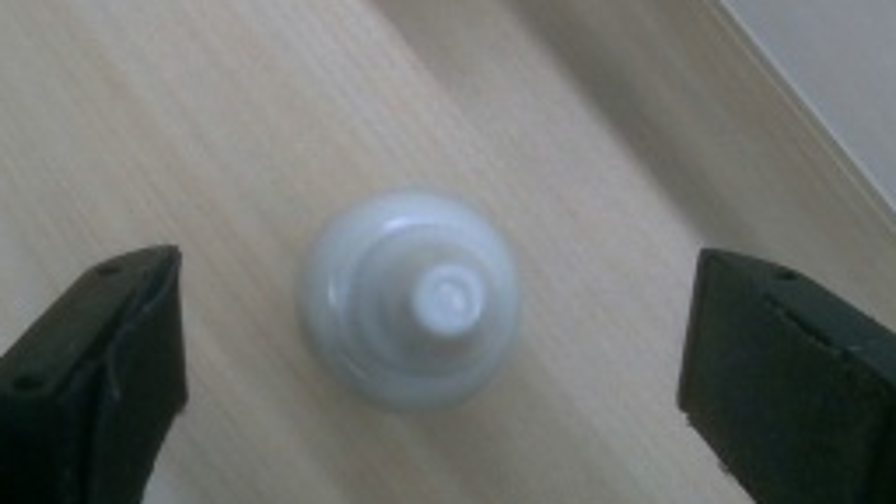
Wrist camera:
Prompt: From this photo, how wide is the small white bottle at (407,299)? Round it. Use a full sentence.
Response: The width across the small white bottle at (407,299) works out to 4 centimeters.

